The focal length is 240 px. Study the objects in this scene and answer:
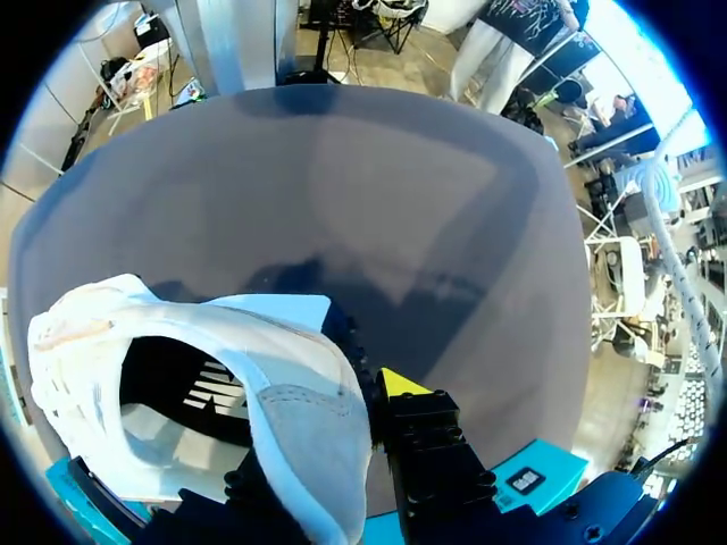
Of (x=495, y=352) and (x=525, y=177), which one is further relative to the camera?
(x=525, y=177)

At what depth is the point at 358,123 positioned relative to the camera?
0.880 feet

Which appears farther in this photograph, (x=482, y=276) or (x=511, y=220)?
(x=511, y=220)

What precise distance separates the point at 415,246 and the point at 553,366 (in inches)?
13.96

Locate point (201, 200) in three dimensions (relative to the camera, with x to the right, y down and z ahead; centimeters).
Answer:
(-18.1, -8.8, 21.8)

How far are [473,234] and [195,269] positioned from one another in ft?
1.101

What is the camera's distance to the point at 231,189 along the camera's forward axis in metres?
0.227

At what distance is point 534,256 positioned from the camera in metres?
0.317

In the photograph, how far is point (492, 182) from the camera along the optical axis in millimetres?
310

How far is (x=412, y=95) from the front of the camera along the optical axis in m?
0.294

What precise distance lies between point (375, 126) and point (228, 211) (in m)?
0.212

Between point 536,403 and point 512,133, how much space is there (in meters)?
0.513

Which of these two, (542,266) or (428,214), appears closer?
(428,214)

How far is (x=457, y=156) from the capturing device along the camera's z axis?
29.8cm

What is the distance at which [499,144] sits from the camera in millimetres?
326

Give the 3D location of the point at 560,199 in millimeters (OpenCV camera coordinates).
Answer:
(424, -168, 360)

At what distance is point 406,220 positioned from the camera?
26.8 centimetres
